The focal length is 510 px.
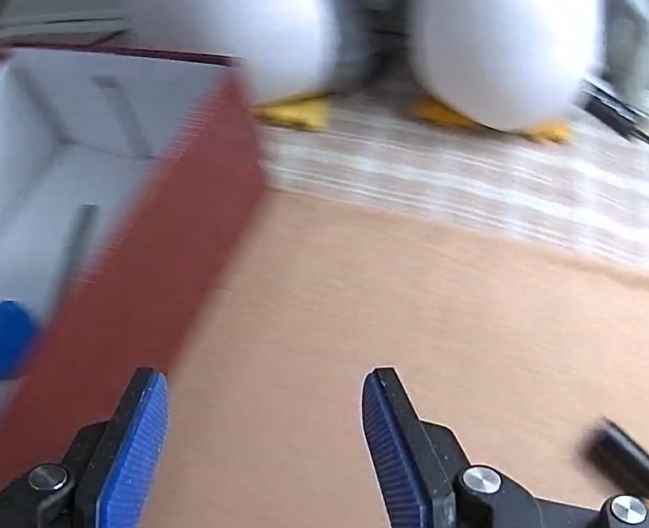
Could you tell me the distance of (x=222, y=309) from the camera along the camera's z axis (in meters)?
0.275

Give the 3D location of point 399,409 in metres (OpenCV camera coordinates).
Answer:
(0.016, 0.029, 0.101)

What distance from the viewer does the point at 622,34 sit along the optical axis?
306 mm

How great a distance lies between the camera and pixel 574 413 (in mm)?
230

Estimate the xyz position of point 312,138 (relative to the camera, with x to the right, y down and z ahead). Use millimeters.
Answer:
(-7, -84, 336)

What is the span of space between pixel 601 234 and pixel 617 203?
3.1 cm

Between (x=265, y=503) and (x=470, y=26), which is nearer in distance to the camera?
(x=265, y=503)

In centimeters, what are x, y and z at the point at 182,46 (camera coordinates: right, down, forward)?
(-8.6, -13.6, 29.0)

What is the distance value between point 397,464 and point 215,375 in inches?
7.22

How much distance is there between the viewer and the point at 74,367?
0.178 m

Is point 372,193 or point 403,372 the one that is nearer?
point 403,372

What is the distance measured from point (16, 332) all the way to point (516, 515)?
282mm

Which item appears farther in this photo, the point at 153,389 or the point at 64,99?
the point at 64,99

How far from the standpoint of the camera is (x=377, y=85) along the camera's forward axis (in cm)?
35.8

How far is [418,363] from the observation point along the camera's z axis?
25.2 centimetres

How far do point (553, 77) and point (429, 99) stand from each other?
3.71 inches

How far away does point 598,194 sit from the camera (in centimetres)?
29.5

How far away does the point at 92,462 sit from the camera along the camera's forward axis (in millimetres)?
79

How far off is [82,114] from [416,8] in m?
0.233

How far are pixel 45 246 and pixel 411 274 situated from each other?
0.235 metres

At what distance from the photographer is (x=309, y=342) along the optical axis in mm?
262

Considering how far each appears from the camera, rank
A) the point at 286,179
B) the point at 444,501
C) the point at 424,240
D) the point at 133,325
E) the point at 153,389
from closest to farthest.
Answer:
the point at 444,501
the point at 153,389
the point at 133,325
the point at 424,240
the point at 286,179

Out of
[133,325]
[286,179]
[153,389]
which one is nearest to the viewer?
[153,389]
